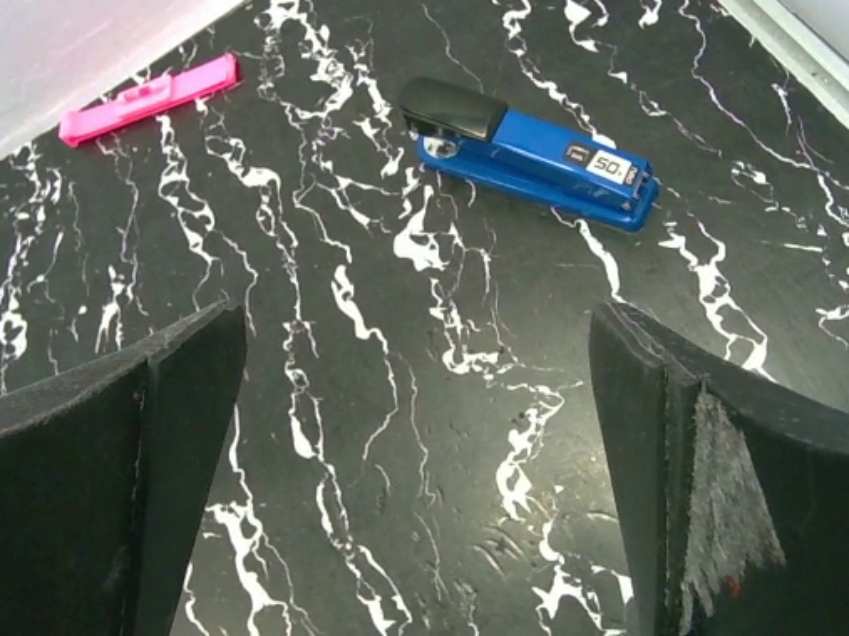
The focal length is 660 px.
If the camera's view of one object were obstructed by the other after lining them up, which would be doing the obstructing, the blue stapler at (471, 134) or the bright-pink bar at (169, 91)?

the blue stapler

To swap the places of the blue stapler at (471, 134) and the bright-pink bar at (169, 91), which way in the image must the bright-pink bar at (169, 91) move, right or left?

right

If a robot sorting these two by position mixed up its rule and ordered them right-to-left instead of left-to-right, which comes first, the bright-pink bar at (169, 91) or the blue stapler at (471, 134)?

the blue stapler

